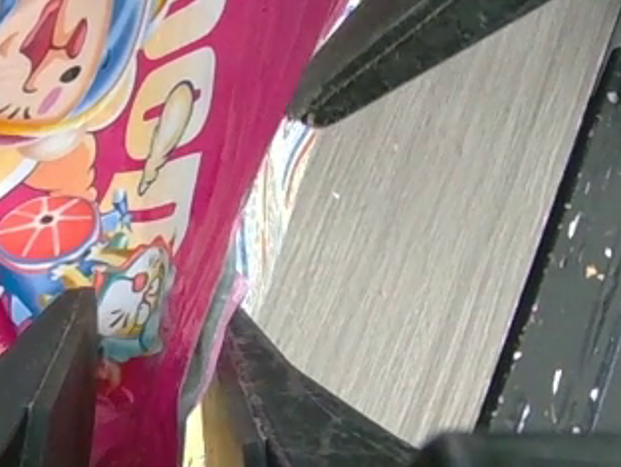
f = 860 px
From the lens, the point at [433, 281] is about 20 in away.
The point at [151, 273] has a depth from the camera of 6 in.
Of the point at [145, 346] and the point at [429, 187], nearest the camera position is the point at [145, 346].
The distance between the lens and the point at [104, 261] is 6 in.
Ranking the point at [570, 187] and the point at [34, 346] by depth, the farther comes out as the point at [570, 187].
